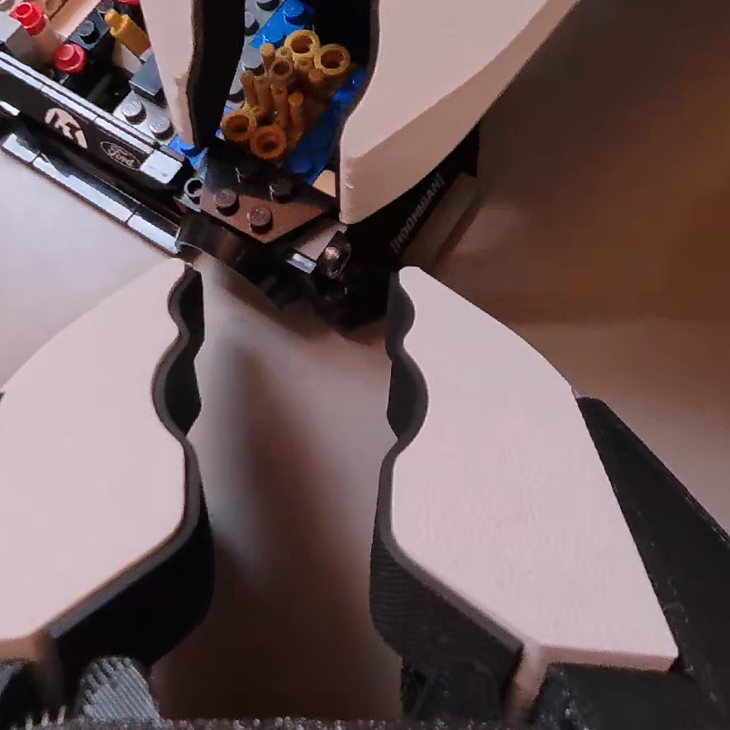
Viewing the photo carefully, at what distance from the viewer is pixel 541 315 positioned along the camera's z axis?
155 millimetres

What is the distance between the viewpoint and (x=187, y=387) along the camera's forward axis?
4.04 inches

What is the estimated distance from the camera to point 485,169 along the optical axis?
164mm

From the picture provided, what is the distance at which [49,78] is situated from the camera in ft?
0.461

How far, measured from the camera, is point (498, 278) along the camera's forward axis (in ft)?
0.517

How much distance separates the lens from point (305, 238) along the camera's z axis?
0.440ft

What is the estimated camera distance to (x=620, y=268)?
15.8 cm
